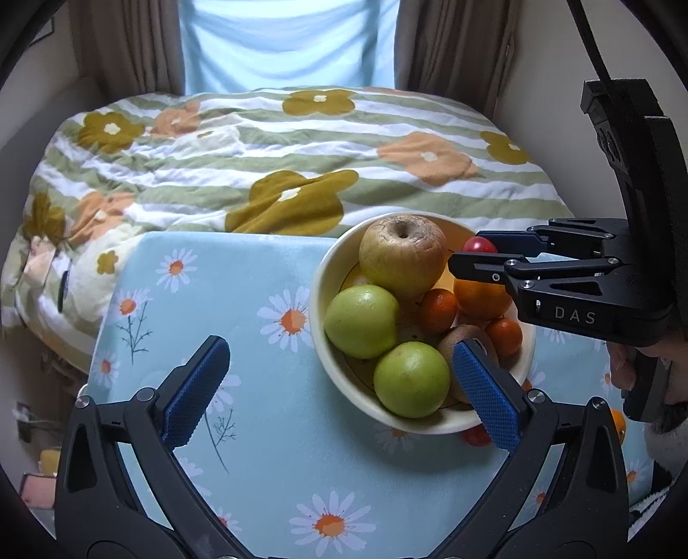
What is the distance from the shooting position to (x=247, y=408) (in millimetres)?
177

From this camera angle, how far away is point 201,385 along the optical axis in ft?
0.256

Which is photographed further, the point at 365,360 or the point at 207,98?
the point at 207,98

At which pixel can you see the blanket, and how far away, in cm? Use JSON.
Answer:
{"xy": [301, 142], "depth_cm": 69.9}

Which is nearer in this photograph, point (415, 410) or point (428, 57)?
point (415, 410)

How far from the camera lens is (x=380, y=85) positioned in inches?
47.47

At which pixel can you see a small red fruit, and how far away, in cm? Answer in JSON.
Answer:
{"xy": [475, 437], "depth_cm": 15.0}

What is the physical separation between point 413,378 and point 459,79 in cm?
142.9

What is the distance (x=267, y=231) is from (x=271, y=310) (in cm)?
30.4

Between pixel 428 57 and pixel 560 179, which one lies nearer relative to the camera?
pixel 560 179

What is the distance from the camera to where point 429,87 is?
1075 mm

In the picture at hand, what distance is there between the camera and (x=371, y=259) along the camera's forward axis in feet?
0.645

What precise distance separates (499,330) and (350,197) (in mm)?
426

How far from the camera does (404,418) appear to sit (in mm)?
151

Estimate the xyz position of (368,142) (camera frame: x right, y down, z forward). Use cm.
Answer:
(7.5, -34.6, 71.0)

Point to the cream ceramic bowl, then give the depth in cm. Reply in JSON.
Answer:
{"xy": [327, 275], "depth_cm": 21.5}

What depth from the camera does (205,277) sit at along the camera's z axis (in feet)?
0.794

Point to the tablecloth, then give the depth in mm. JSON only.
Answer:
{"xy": [267, 430], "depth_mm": 169}

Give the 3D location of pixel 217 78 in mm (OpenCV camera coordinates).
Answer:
(-667, -984, 1045)

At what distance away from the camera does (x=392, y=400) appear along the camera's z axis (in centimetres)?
14.8

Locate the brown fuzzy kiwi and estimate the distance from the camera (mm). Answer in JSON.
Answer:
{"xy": [467, 333], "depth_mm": 180}

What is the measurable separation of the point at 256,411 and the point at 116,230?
633mm
